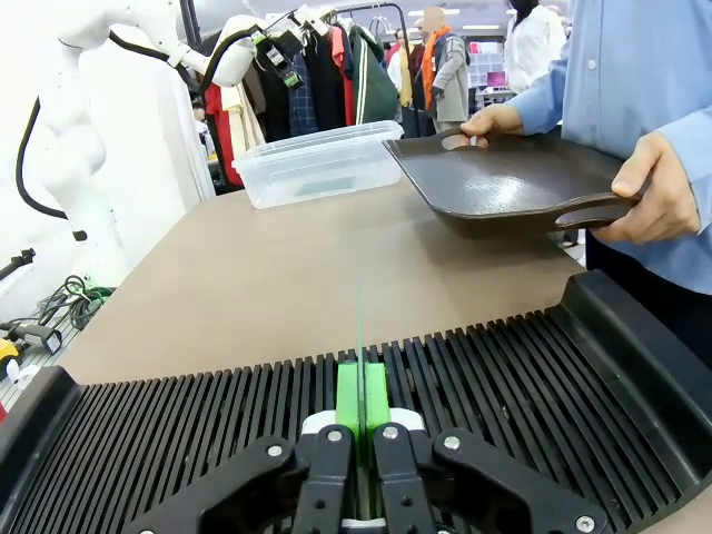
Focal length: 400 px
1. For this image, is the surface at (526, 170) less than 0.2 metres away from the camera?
No.
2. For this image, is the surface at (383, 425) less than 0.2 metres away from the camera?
Yes.
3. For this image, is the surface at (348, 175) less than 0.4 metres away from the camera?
No.
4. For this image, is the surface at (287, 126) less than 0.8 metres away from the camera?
No.
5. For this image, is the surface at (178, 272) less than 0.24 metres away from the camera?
No.
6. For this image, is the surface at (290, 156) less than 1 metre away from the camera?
Yes.
